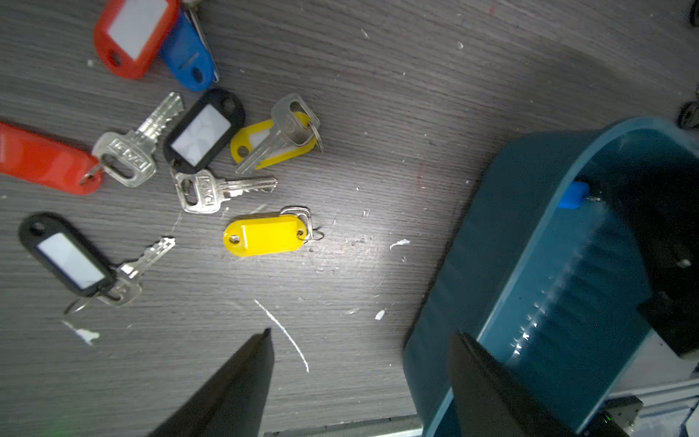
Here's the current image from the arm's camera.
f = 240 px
Comparing the spot at (x=103, y=84) with the spot at (x=608, y=25), the nearer to the camera is the spot at (x=103, y=84).
The estimated depth of the spot at (x=168, y=177) from the camera is 133 millimetres.
The camera is separated from the spot at (x=294, y=126) by 137 millimetres.
The distance from the camera to the spot at (x=346, y=326) is 195 millimetres.
